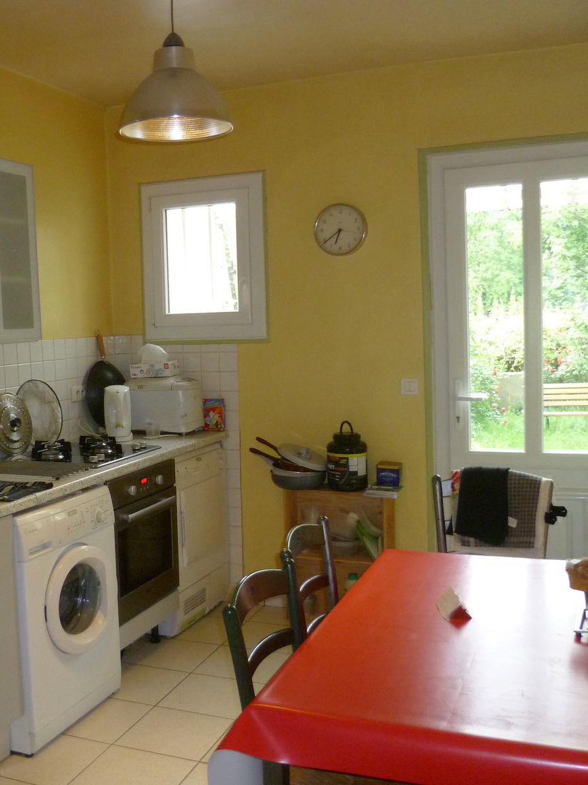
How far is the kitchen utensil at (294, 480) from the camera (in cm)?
405.0
